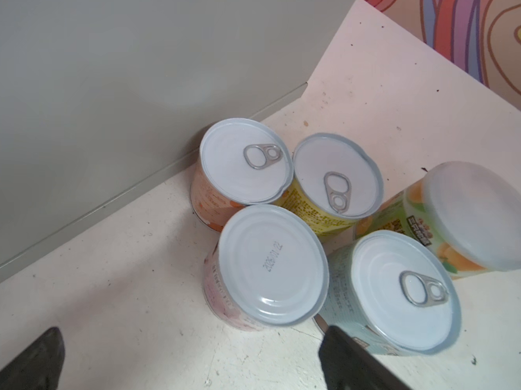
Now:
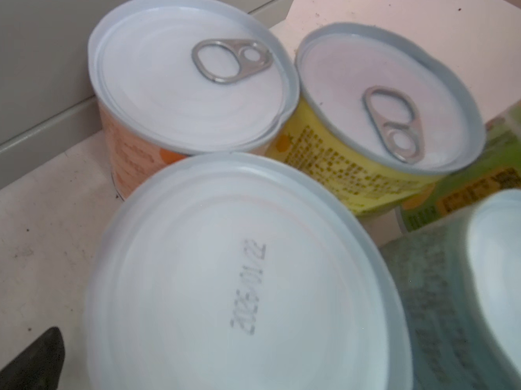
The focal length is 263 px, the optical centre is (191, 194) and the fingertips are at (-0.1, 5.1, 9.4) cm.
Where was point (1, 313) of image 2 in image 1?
[140, 261]
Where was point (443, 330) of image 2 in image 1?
[341, 285]
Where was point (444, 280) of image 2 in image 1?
[344, 265]
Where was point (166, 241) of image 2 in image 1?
[237, 238]
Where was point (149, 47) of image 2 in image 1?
[224, 148]
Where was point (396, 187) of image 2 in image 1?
[335, 223]
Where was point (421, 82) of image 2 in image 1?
[359, 169]
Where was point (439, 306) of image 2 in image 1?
[341, 276]
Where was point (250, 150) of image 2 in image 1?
[270, 203]
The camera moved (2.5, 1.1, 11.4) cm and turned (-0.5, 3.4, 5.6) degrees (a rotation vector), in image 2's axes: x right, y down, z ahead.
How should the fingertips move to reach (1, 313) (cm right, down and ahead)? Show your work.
Match in image 1: (140, 261)
Lens distortion: small
With the camera's turn undone = (140, 261) rotated by (0.5, -3.4, -5.6) degrees = (131, 265)
Parallax in x = 131 - 1 = 130 px
Pixels from centre = 131 - 191 = -60 px
Depth = (focal length × move right - pixels from centre × move ahead) / parallax = (263 × 2.5 - (-60) × 11.4) / 130 = (657.5 - (-684)) / 130 = 1341.5 / 130 = 10.3 cm
Right of the camera ≈ -7.5 cm
Down from the camera ≈ 4.4 cm
From the fingertips = (right, down, depth) - fingertips = (-7.5, 4.4, 10.3) - (-0.1, 5.1, 9.4) = (-7.4, -0.7, 0.9) cm
If I closed now, would that point be between the fingertips? no
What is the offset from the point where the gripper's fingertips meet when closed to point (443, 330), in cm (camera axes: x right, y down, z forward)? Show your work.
Match in image 1: (341, 285)
Lens distortion: small
With the camera's turn undone = (341, 285) rotated by (0.5, -3.4, -5.6) degrees = (328, 266)
Parallax in x = 328 - 443 = -115 px
Pixels from centre = 328 - 191 = 137 px
Depth = (focal length × move right - pixels from centre × move ahead) / parallax = (263 × 2.5 - 137 × 11.4) / (-115) = (657.5 - 1561.8) / (-115) = -904.3 / (-115) = 7.9 cm
Right of the camera ≈ 7.6 cm
Down from the camera ≈ 3.8 cm
From the fingertips = (right, down, depth) - fingertips = (7.6, 3.8, 7.9) - (-0.1, 5.1, 9.4) = (7.7, -1.3, -1.5) cm
If I closed now, would that point be between the fingertips? no
